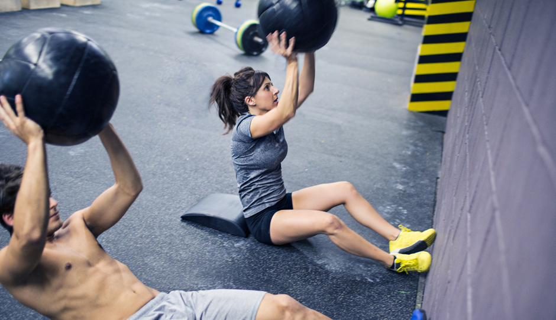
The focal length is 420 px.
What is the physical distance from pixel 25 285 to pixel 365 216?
1.71 metres

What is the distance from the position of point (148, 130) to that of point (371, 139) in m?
2.06

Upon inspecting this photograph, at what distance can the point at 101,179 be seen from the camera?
115 inches

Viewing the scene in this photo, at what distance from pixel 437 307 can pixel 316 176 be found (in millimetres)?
1785

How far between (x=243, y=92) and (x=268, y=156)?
0.36 m

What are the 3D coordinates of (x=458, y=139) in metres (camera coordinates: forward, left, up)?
(2.32, -1.00, 0.11)

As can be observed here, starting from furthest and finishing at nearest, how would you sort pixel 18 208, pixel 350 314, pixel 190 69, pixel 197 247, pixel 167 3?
pixel 167 3 → pixel 190 69 → pixel 197 247 → pixel 350 314 → pixel 18 208

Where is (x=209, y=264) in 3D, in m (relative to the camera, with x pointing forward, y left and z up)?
(2.27, 0.37, -0.56)

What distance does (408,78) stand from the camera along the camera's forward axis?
6066 millimetres

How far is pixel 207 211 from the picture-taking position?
2.55m

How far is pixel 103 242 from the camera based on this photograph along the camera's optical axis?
7.70 feet

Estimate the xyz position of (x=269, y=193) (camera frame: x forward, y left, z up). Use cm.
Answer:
(228, 5, -18)

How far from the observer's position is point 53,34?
1.22 metres

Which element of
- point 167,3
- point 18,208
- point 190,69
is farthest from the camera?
point 167,3

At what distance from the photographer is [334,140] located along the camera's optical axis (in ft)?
12.8

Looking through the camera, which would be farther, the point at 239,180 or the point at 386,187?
the point at 386,187

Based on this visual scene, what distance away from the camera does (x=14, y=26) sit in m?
5.75

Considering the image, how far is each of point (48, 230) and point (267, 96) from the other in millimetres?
1171

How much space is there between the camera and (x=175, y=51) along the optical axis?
590 centimetres

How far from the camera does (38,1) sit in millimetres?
6938

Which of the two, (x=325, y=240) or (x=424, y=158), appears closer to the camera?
(x=325, y=240)

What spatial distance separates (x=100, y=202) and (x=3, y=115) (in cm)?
50
